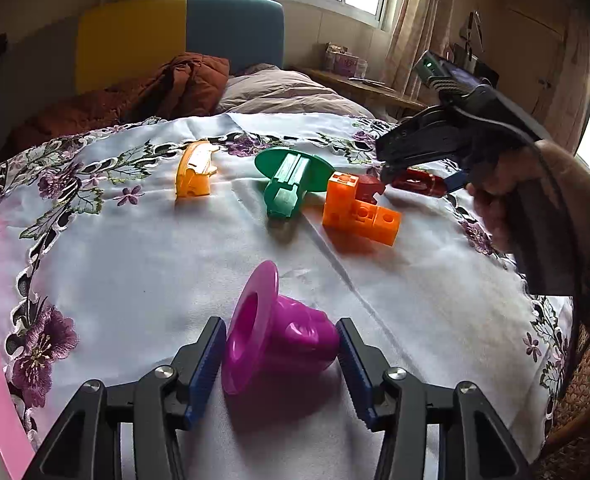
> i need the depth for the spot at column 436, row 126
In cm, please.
14.7 centimeters.
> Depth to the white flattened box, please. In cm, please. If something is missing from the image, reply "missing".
missing
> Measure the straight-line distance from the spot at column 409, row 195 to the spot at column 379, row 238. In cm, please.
12.8 centimeters.
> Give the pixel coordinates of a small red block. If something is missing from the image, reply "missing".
column 370, row 184
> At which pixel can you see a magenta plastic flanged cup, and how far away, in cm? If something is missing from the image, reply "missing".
column 274, row 335, 8.8 centimeters
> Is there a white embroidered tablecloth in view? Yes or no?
Yes.
